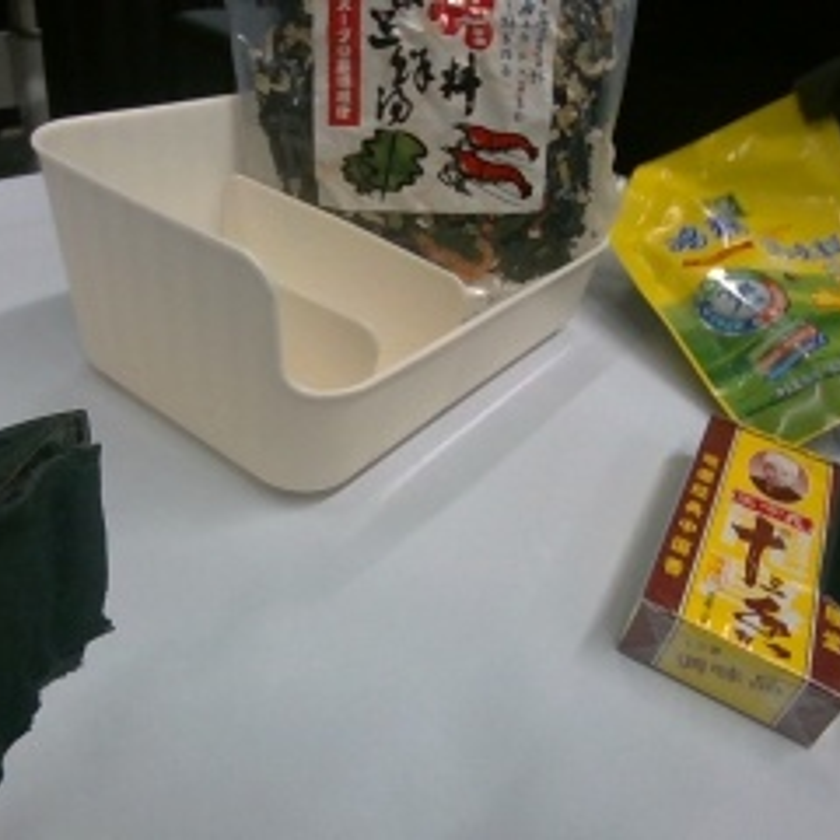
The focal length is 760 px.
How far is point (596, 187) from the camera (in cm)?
34.2
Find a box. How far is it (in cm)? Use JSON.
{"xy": [316, 358], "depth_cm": 25.7}
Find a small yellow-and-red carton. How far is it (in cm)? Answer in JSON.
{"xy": [740, 628], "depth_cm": 21.5}
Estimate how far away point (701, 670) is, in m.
0.220
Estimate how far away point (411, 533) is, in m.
0.260
